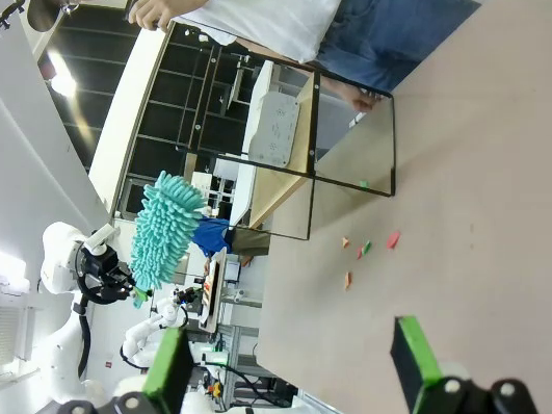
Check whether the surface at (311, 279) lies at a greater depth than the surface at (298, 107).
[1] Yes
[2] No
1

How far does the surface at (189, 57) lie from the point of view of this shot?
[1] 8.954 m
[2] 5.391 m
2

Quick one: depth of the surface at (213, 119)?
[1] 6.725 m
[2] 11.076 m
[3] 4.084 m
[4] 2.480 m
3

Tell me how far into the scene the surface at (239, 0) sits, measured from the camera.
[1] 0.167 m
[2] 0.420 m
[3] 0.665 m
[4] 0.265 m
3

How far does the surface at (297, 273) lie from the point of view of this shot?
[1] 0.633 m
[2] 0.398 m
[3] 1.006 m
3

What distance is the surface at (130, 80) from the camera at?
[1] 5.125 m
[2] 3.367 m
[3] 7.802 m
1

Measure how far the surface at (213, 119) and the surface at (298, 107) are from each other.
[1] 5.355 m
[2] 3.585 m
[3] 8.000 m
2

